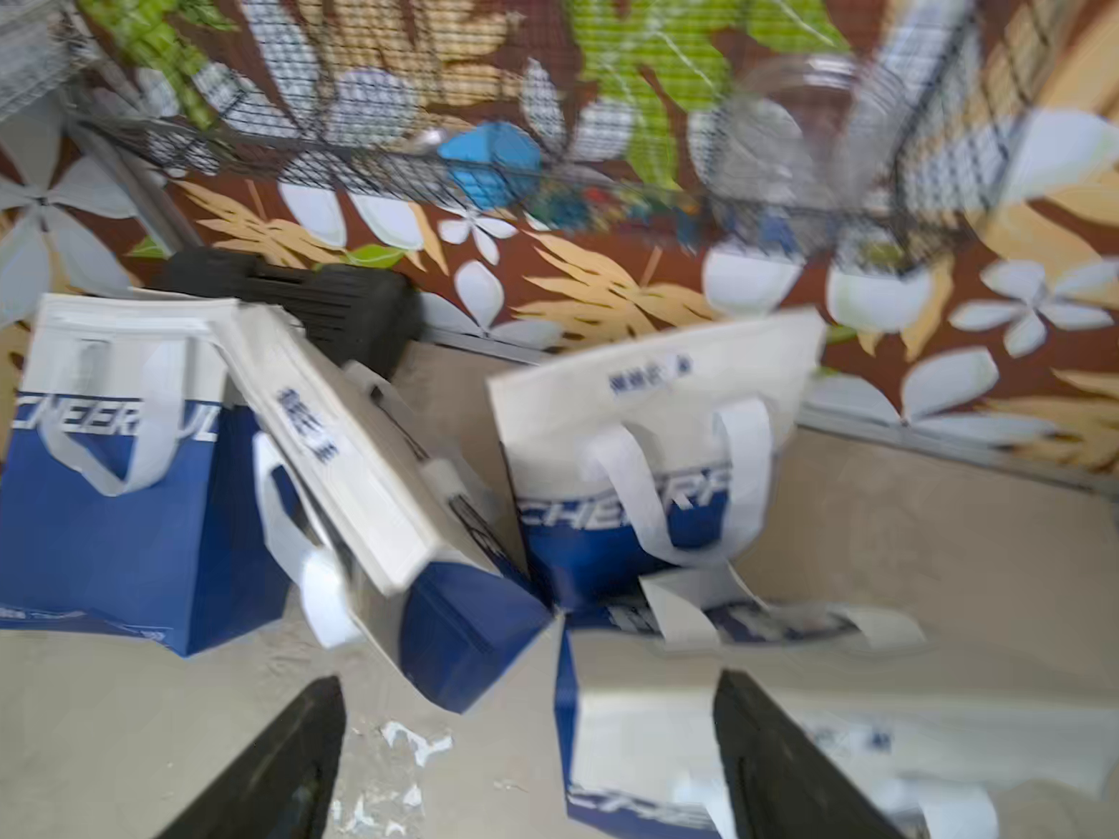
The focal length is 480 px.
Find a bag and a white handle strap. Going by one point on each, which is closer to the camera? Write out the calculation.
Bag: at (664, 416), depth ≈ 29.2 cm
White handle strap: at (163, 371), depth ≈ 38.2 cm
Depths: 29.2 < 38.2
Answer: bag
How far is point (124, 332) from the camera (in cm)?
41.6
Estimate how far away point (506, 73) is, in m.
0.389
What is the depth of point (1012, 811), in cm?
35.1
